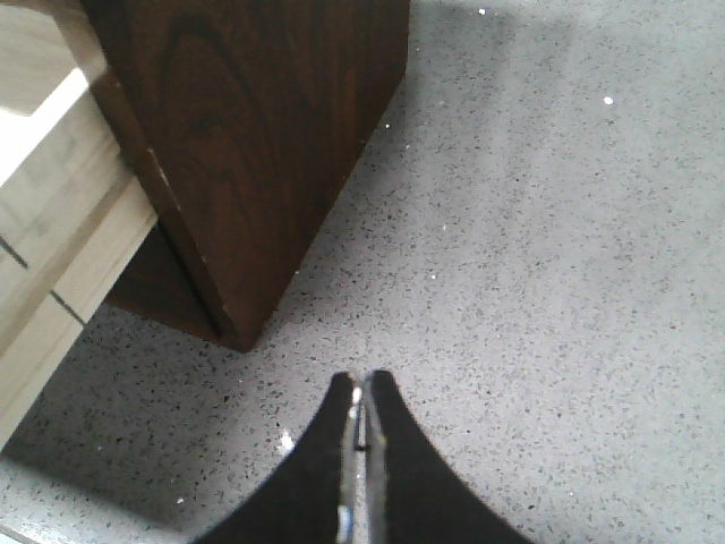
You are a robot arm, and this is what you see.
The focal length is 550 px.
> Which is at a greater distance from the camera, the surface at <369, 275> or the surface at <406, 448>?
Of the two, the surface at <369, 275> and the surface at <406, 448>, the farther is the surface at <369, 275>.
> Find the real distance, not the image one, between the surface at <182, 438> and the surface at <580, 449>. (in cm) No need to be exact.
Measured point to point, the surface at <182, 438> and the surface at <580, 449> are 19 centimeters apart.
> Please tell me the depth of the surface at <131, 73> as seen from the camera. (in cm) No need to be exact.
The range from the camera to the surface at <131, 73> is 15 centimeters.
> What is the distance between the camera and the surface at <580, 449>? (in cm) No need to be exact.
The camera is separated from the surface at <580, 449> by 27 centimeters.
